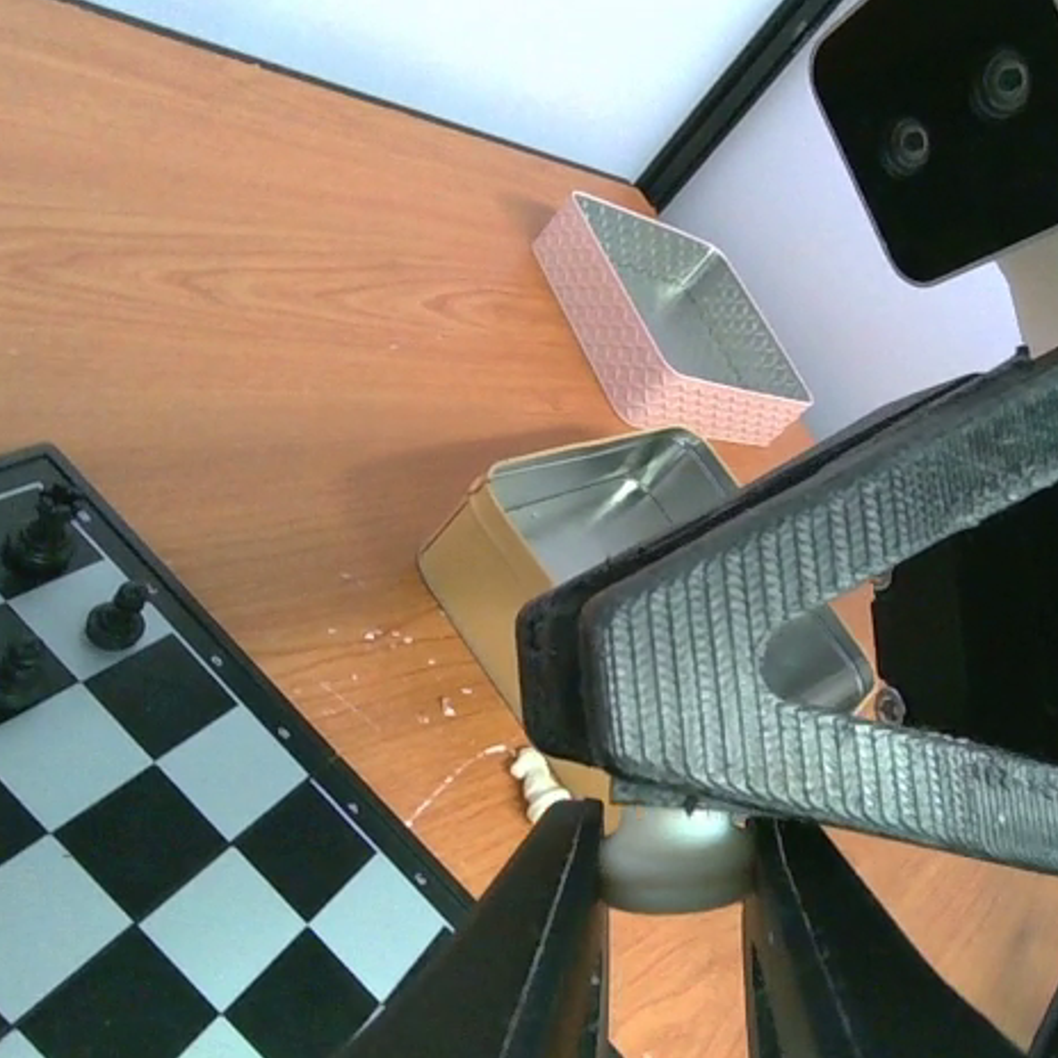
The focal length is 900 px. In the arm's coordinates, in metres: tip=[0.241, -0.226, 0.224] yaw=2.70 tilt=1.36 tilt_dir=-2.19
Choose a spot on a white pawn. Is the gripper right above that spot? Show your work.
White pawn: at (543, 780)
Going straight down, the gripper lands at: (678, 857)
Offset right in the image ≈ 0.097 m (as if seen from straight overhead; perspective puts the point's pixel left of the landing spot)
Offset up in the image ≈ 0.157 m
Image right, in the arm's axes = (cos(yaw), sin(yaw)) = (cos(2.70), sin(2.70)) = (-0.904, 0.427)
Image up, in the arm's axes = (-sin(yaw), cos(yaw)) = (-0.427, -0.904)
Move = offset right × image right + offset up × image up = 0.097 × (-0.904, 0.427) + 0.157 × (-0.427, -0.904) = (-0.155, -0.101) m
New position = tip + move = (0.241, -0.226) + (-0.155, -0.101) = (0.086, -0.327) m
Length of the move = √((-0.155)² + (-0.101)²) = 0.185 m
Lined up (within 0.02 m)? 0.185 ≥ 0.02, so no
